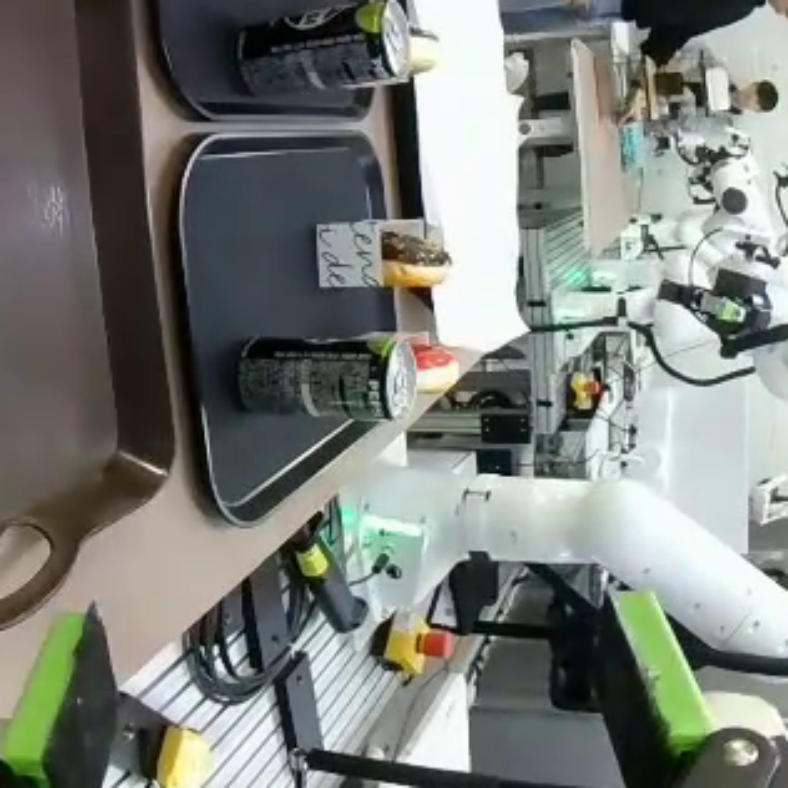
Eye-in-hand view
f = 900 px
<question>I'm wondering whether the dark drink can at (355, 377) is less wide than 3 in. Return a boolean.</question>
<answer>True</answer>
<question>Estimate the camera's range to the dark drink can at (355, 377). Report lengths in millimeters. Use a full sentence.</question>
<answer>The distance between the lens and the dark drink can at (355, 377) is 596 mm.</answer>
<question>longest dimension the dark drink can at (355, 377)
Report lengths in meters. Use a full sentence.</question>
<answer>At full length, the dark drink can at (355, 377) measures close to 0.122 m.</answer>
